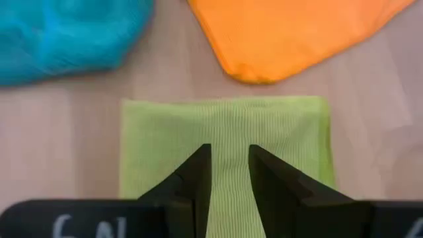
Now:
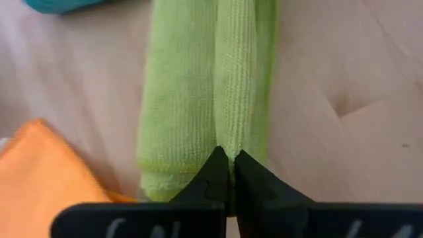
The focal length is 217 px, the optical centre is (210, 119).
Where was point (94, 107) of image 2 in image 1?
out of view
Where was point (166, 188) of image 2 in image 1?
out of view
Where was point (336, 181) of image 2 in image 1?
out of view
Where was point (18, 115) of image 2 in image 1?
out of view
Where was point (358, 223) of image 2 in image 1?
on the gripper
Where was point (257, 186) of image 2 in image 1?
on the gripper
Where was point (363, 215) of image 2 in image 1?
on the gripper
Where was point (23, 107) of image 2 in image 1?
out of view
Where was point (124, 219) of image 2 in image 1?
on the gripper
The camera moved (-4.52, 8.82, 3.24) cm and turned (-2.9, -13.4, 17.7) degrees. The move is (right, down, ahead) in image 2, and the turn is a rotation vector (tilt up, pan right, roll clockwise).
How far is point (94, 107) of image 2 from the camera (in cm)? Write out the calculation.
Same point in image 1: out of view, so can't triangulate
Depth by eye ≈ 15.1 cm
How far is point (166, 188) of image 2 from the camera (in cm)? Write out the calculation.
Same point in image 1: out of view, so can't triangulate
Depth by eye ≈ 11.3 cm
